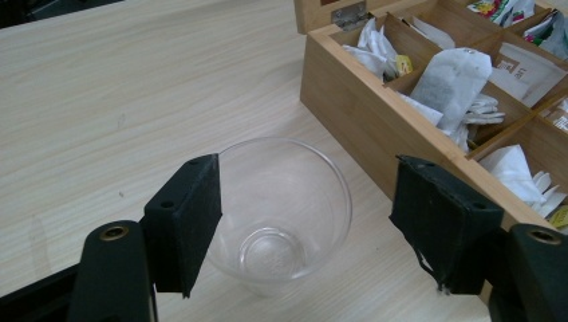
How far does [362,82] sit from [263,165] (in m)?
0.10

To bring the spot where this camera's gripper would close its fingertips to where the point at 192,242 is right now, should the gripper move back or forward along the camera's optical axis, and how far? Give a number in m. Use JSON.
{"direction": "back", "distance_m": 0.036}

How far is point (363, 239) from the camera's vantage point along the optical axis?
21.4 centimetres

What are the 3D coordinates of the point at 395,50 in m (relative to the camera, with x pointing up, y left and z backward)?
(0.097, -0.100, -0.255)

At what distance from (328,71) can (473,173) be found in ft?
0.41

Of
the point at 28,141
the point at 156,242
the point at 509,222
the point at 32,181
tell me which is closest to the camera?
the point at 156,242

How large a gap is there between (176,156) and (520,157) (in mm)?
253

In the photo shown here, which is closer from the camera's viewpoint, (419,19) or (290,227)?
(290,227)

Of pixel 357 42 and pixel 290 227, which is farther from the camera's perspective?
pixel 357 42

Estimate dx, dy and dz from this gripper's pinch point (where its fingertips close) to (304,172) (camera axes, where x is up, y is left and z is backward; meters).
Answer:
(0.000, -0.001, -0.040)

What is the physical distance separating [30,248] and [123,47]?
0.23 meters

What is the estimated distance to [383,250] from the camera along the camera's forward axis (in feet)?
0.69

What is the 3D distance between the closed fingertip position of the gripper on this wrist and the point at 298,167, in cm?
4.1

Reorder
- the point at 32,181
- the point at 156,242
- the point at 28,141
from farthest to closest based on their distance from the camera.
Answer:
the point at 28,141 → the point at 32,181 → the point at 156,242

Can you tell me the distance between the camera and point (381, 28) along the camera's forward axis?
0.26 meters

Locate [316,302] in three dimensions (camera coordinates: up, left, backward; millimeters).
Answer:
(-93, -22, -190)

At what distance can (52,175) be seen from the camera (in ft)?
0.78

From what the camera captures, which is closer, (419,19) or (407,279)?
(407,279)

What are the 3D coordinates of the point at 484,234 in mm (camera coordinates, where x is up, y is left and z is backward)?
(-18, -48, -69)

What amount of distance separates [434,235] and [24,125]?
0.34 m

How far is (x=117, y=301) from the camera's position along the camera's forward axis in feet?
0.16

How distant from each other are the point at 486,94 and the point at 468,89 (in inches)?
1.35

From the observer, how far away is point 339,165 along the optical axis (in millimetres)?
249

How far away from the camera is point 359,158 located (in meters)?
0.24

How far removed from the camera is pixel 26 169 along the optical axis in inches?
9.45

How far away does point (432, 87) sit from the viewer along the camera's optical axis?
0.20 m

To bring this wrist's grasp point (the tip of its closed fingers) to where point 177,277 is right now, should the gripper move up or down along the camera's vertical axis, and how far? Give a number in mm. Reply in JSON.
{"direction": "down", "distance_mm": 22}
